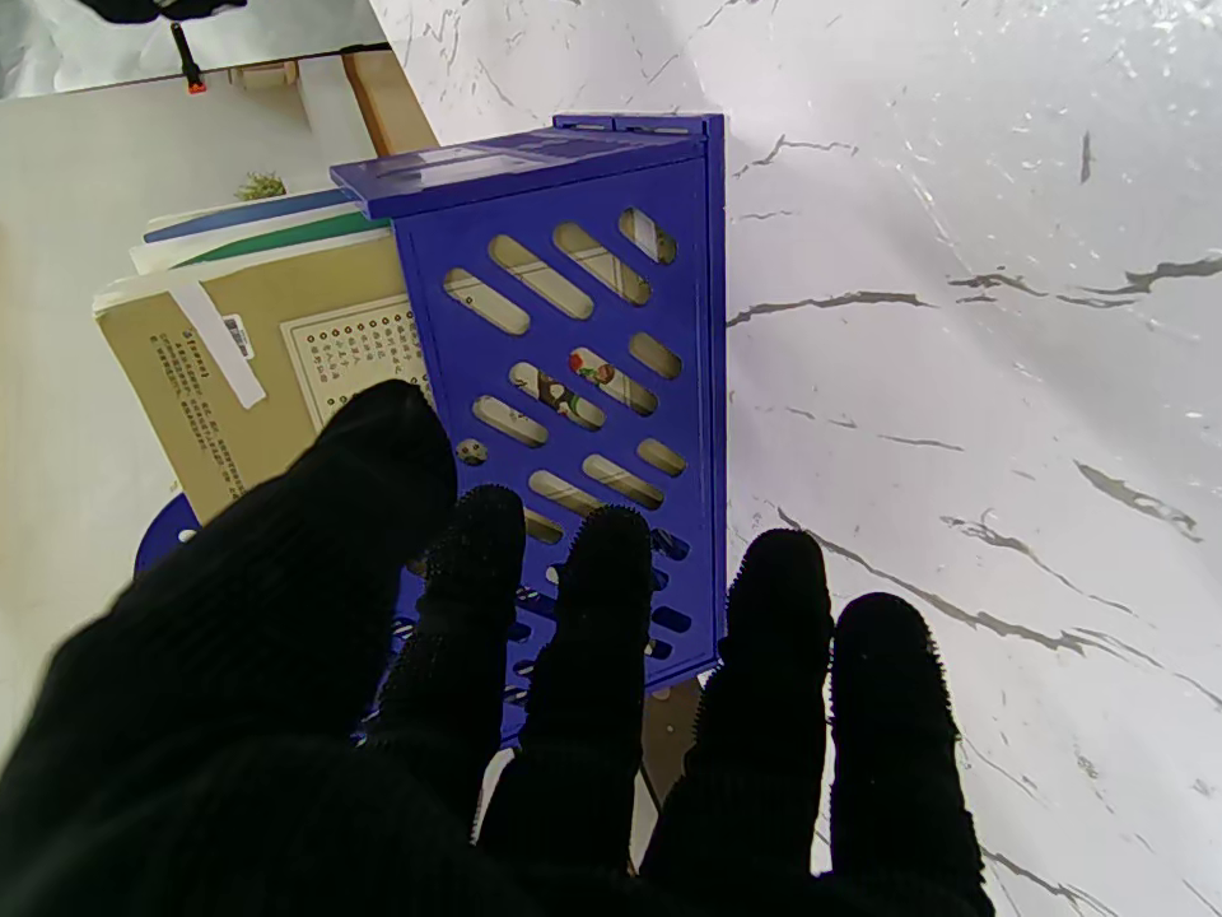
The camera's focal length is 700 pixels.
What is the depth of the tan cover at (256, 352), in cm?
23.0
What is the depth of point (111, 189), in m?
0.900
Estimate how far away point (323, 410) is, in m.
0.249
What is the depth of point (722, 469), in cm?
31.3
